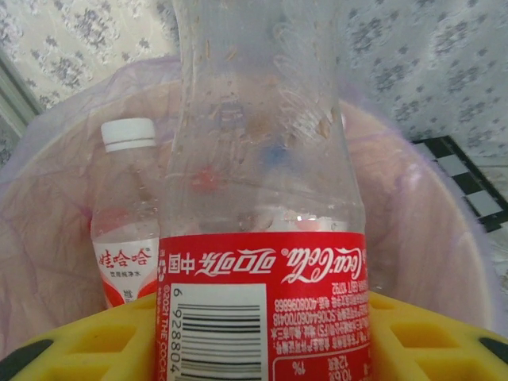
[INFO] side shift to align with the bin near [429, 238]: 97 mm to the right
